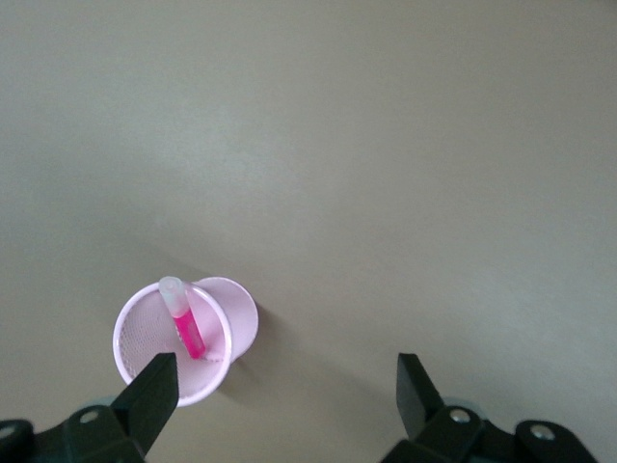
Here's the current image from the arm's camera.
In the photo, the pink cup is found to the left of the gripper.
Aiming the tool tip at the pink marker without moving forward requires nine centimetres left and two centimetres up.
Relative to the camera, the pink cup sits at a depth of twenty-nine centimetres.
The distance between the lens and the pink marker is twenty-six centimetres.
